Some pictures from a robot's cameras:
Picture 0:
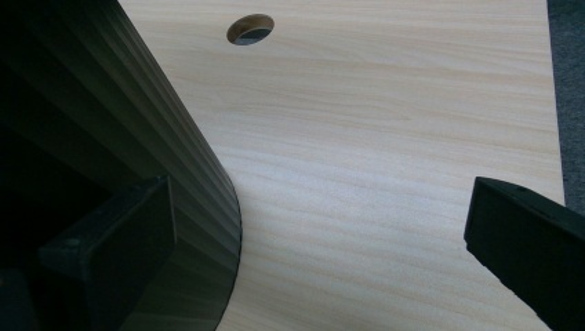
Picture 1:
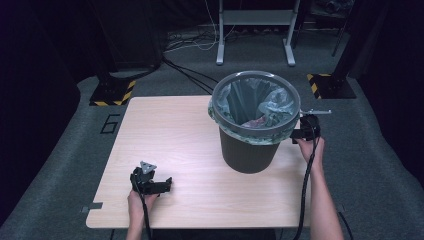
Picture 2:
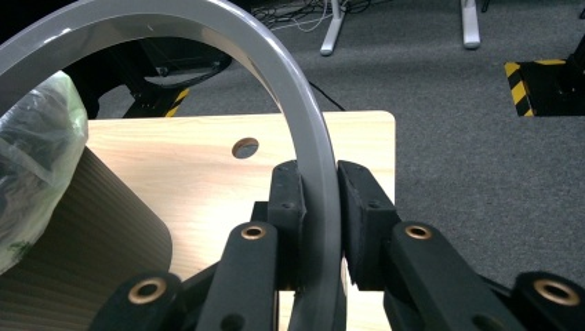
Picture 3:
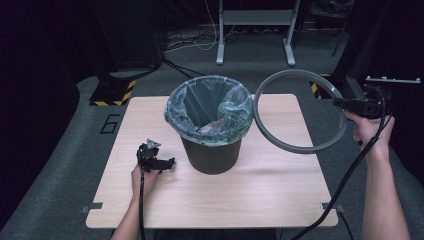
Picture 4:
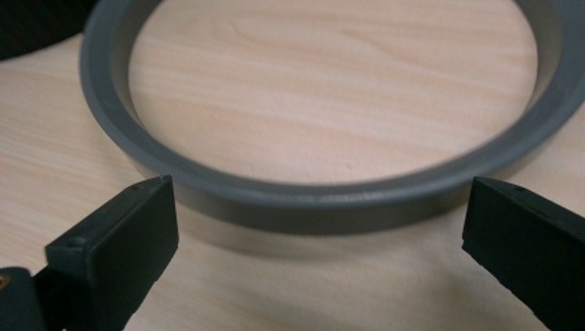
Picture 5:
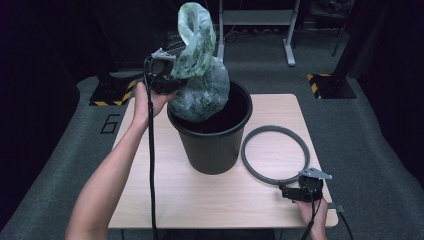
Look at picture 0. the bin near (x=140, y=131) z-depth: 9.0 cm
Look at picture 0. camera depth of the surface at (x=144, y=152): 9.1 cm
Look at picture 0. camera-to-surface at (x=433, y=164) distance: 18.7 cm
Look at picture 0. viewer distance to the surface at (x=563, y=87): 90.0 cm
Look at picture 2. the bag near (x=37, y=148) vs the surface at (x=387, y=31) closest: the bag near (x=37, y=148)
